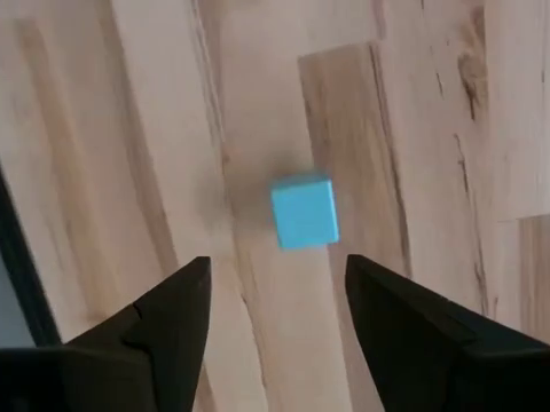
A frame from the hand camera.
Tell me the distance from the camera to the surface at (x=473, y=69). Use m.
0.18 metres
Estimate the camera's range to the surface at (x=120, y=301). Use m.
0.23 metres
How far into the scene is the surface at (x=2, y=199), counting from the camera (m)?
0.22 metres
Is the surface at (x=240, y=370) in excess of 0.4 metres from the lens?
no
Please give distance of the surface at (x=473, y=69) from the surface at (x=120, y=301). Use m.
0.23 metres
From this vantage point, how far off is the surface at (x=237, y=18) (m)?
0.18 metres
